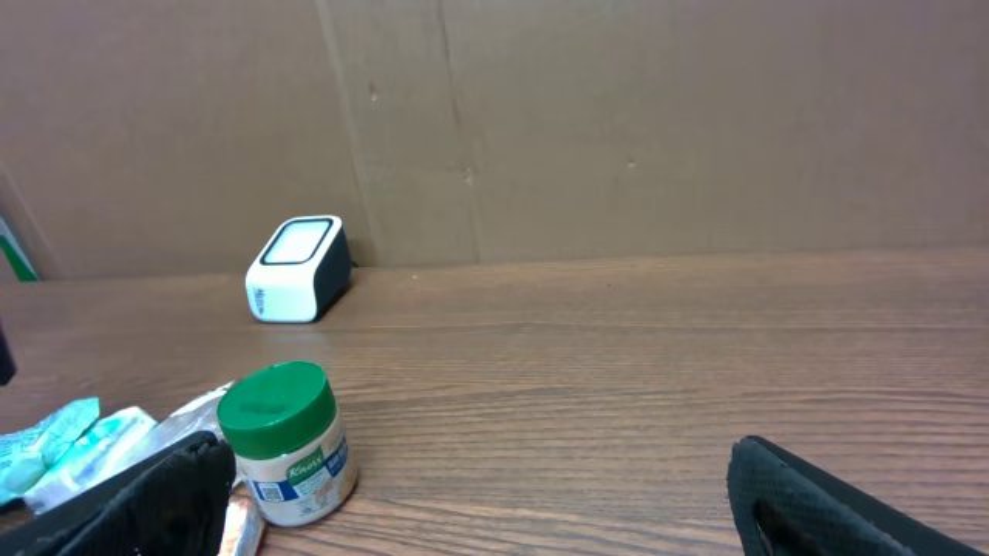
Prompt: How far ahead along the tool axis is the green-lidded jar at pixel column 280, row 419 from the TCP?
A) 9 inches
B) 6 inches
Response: B) 6 inches

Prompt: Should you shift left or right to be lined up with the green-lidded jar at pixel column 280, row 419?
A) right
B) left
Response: B) left

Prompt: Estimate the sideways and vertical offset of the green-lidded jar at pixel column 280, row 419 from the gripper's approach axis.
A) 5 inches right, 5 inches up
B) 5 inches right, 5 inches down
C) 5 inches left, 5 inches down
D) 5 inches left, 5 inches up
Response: C) 5 inches left, 5 inches down

